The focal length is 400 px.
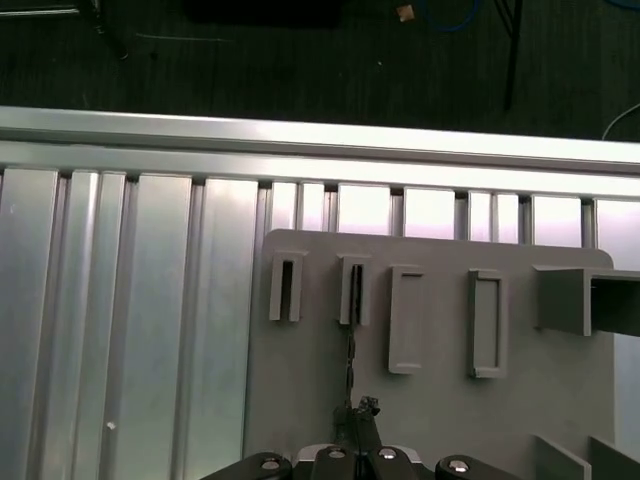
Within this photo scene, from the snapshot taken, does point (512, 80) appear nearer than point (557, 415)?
No

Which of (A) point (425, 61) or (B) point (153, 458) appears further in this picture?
(A) point (425, 61)

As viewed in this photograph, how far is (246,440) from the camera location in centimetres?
22.4

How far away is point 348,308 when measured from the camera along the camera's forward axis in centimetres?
20.6

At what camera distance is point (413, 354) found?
0.706 feet

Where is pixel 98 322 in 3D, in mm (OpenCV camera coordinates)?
(-125, 44, 224)

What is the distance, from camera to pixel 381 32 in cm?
108.4

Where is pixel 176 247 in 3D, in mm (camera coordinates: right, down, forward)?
(-82, 1, 229)

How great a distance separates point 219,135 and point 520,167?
0.608ft

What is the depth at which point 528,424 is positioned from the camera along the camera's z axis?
224mm

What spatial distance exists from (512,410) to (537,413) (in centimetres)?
1.5

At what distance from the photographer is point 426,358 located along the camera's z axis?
0.22 meters

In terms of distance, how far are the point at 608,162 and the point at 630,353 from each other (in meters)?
0.12

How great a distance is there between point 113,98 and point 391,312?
1103mm

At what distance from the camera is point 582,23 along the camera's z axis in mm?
1127

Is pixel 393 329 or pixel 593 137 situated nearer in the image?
pixel 393 329

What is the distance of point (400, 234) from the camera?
0.24 metres

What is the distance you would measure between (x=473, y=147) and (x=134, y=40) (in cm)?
111.8

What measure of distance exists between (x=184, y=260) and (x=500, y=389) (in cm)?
19.6

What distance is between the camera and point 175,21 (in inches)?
41.68

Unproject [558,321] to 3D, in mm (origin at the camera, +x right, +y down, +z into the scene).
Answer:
(128, 41, 210)

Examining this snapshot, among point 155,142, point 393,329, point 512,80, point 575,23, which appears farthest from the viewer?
point 575,23

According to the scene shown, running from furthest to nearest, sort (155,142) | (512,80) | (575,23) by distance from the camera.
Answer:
(575,23), (512,80), (155,142)
